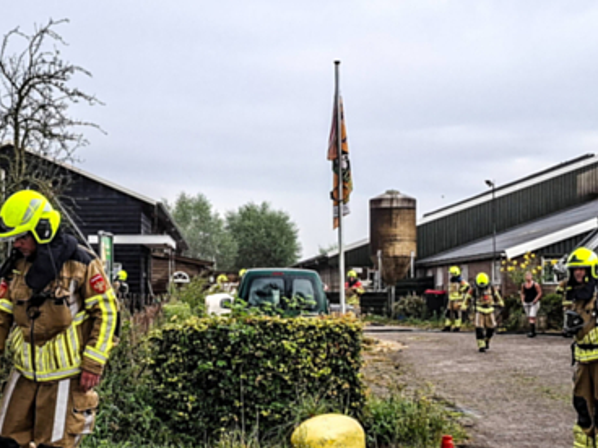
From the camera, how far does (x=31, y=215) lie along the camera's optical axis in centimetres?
546

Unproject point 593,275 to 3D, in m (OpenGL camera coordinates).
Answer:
(2.65, -0.46, -8.62)

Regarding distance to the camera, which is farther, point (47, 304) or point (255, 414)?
point (255, 414)

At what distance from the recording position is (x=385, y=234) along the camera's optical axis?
4557 centimetres

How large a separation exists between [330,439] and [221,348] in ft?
5.38

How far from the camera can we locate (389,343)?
872 inches

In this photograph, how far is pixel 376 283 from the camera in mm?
46095

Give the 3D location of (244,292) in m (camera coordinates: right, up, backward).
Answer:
(-0.80, -1.03, -14.61)

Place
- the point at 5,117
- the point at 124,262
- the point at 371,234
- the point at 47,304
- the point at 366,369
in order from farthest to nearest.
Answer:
the point at 371,234 → the point at 124,262 → the point at 366,369 → the point at 5,117 → the point at 47,304

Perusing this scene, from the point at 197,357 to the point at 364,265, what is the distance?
126 feet

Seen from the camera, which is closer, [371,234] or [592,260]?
[592,260]

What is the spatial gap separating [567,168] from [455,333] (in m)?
20.9

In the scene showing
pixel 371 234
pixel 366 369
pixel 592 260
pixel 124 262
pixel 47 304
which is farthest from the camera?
pixel 371 234

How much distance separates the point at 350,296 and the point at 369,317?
9.17 ft

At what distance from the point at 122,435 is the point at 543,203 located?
3926 centimetres

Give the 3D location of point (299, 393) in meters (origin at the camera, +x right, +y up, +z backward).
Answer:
(0.01, -1.64, -9.46)

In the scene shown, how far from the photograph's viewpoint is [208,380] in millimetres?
9564

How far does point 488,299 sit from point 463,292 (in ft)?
32.6

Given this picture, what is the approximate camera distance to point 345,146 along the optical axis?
1996cm

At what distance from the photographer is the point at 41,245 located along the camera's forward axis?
5.51 metres

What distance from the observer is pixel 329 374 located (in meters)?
9.63

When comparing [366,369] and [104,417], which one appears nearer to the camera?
[104,417]

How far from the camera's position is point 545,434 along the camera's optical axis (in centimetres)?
993
